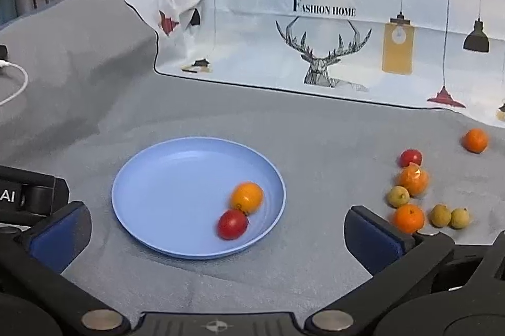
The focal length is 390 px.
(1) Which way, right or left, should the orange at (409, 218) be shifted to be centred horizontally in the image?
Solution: Left
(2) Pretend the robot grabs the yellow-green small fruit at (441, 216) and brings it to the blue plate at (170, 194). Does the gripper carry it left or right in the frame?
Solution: Left
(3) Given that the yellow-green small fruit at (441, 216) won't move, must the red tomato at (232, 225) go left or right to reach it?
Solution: Right
